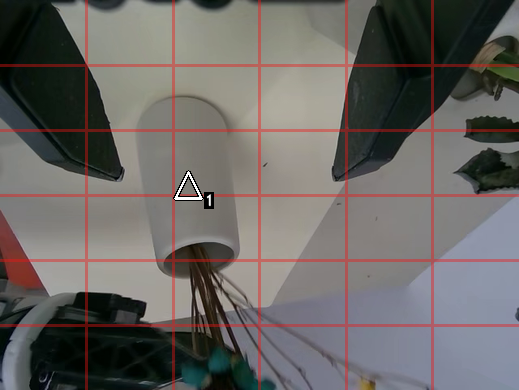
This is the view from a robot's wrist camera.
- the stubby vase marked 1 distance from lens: 21.9 cm
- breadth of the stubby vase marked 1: 6.8 cm
